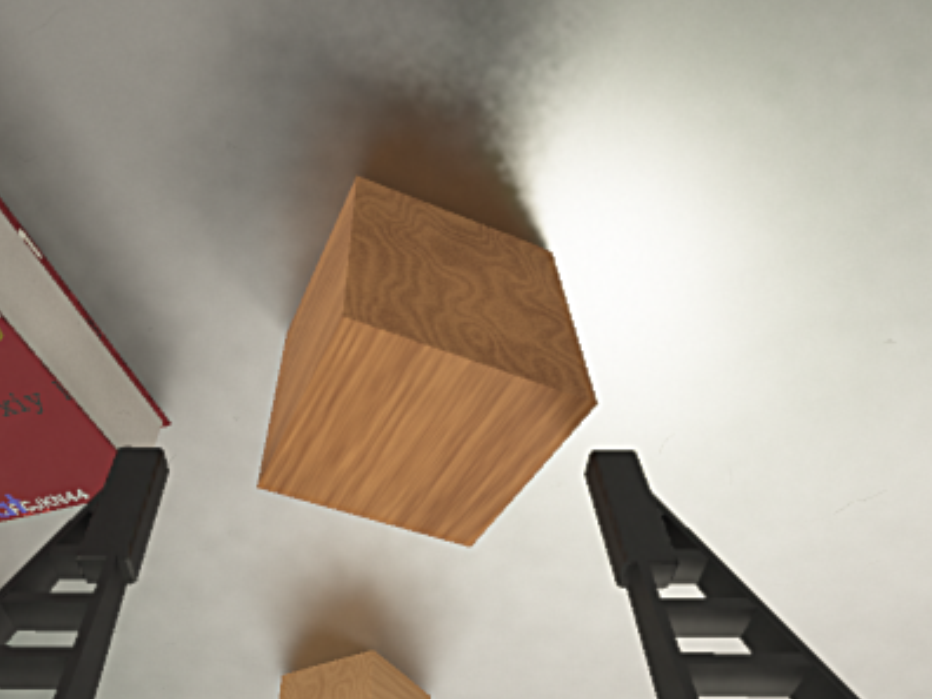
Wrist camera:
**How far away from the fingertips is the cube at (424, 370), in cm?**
The Euclidean distance from the gripper fingertips to the cube at (424, 370) is 2.3cm.

